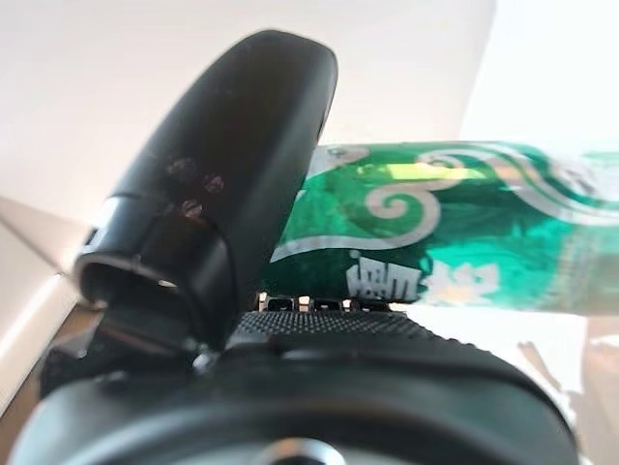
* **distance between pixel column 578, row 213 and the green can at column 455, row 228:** 3.3cm
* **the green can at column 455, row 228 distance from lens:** 8.4cm
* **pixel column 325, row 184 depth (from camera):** 8.6cm
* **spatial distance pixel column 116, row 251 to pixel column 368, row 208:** 6.4cm
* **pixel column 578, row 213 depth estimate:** 7.9cm
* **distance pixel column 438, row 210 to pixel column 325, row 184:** 3.3cm
